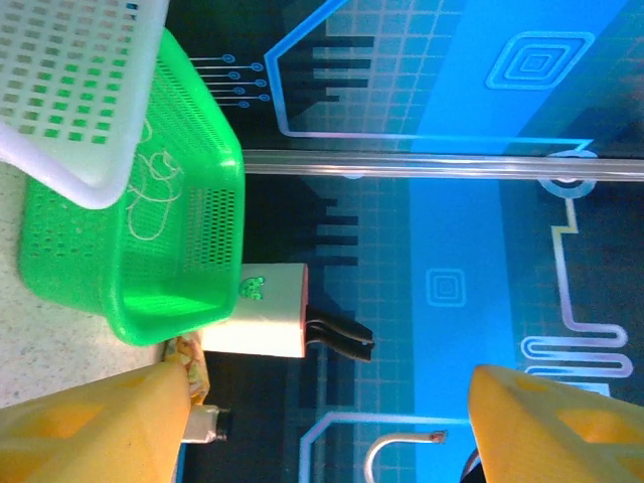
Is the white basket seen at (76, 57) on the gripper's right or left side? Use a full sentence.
For alignment with the white basket, the direction of travel is left.
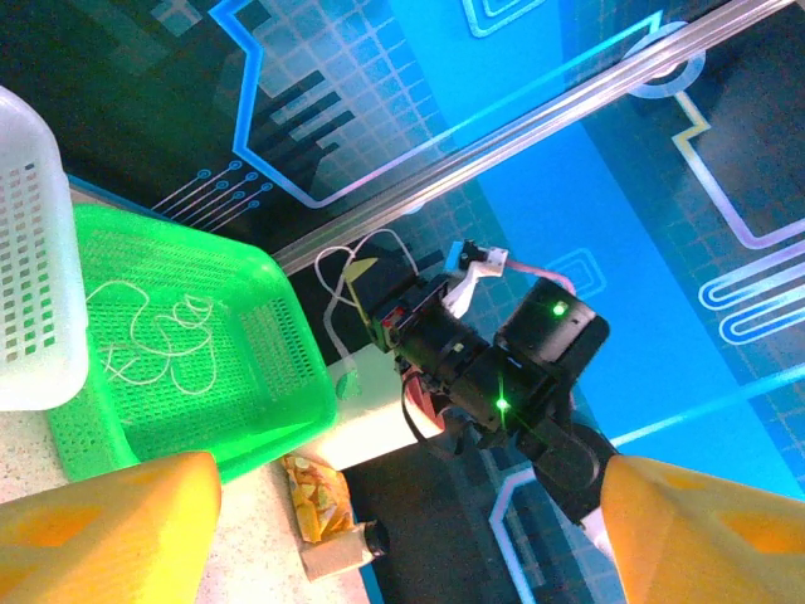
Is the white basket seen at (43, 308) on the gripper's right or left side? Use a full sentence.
For alignment with the white basket, the direction of travel is left.
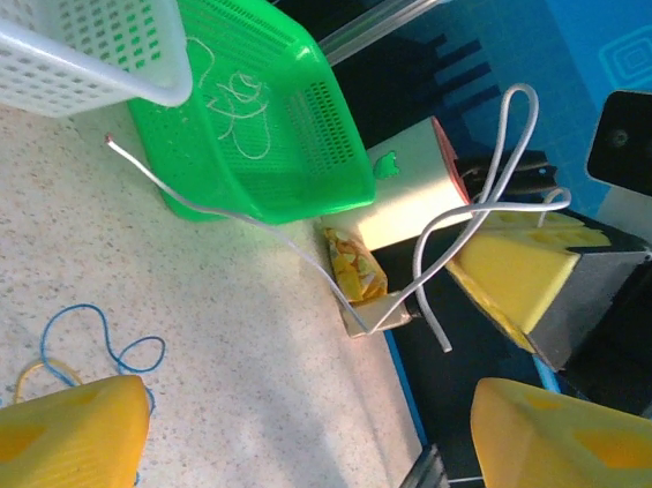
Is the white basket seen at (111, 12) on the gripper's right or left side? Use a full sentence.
For alignment with the white basket, the direction of travel is left.
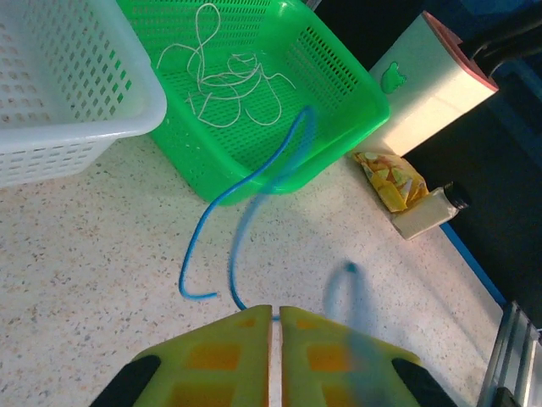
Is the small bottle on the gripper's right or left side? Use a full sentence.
For alignment with the small bottle, the direction of travel is right.
